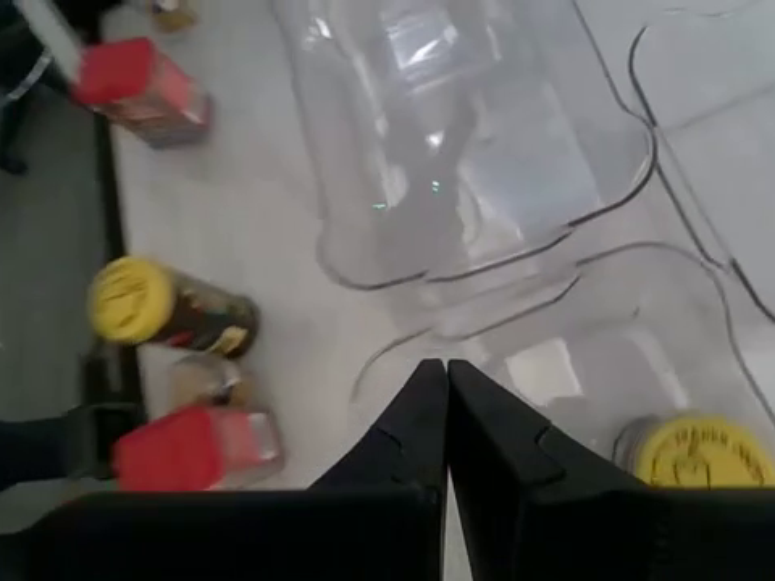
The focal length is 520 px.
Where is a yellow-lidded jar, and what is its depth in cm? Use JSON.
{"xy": [155, 305], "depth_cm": 29.2}
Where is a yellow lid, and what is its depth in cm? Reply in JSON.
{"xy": [701, 452], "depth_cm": 19.6}
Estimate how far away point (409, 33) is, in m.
0.42
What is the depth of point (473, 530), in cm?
8.2
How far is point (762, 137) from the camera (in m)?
0.32
